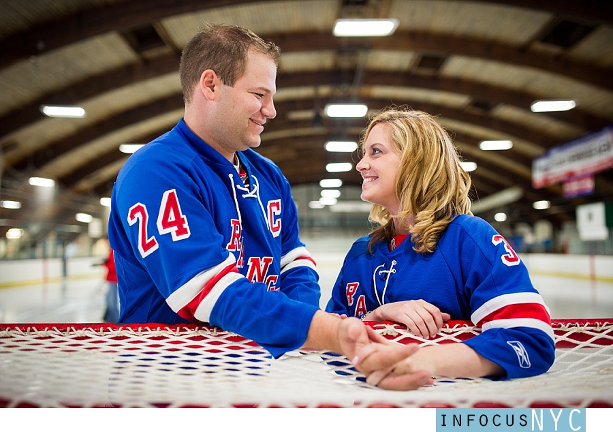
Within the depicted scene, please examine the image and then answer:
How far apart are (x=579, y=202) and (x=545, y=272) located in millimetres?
4248

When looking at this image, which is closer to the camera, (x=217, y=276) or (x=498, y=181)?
(x=217, y=276)

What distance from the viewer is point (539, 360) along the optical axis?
3.57ft

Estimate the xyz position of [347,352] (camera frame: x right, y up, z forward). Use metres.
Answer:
(0.08, -0.27, 0.96)

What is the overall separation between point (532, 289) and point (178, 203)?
33.1 inches

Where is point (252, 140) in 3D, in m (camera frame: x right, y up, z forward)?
(-0.15, 0.21, 1.35)

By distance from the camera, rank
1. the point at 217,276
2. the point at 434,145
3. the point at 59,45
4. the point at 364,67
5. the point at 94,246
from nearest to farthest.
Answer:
the point at 217,276, the point at 434,145, the point at 59,45, the point at 364,67, the point at 94,246

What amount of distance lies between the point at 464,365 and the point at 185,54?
1.07m

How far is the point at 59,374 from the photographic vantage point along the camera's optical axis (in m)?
1.11

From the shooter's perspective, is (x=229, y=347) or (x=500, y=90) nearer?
(x=229, y=347)

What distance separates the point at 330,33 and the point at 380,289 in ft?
28.7

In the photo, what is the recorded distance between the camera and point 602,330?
119 cm

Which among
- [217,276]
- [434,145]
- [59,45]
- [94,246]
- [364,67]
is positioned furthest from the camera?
[94,246]

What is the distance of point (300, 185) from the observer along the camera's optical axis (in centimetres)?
2552

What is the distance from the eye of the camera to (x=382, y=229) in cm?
168

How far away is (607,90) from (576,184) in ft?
7.73

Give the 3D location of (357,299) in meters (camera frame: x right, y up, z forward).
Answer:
(0.16, -0.27, 1.57)

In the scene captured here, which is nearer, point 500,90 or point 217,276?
point 217,276

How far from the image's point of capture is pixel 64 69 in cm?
989

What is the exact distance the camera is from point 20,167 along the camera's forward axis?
14.2m

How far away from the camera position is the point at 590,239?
545 inches

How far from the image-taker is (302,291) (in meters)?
1.54

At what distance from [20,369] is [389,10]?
28.8 ft
